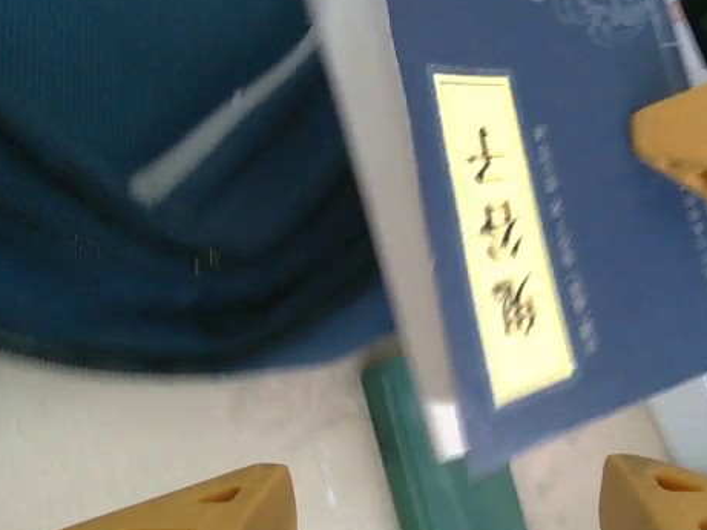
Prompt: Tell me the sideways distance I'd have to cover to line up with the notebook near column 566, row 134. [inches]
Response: 1.5in to the right

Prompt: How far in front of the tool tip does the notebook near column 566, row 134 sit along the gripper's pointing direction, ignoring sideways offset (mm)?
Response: about 117mm

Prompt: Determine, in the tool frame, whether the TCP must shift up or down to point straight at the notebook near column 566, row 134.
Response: up

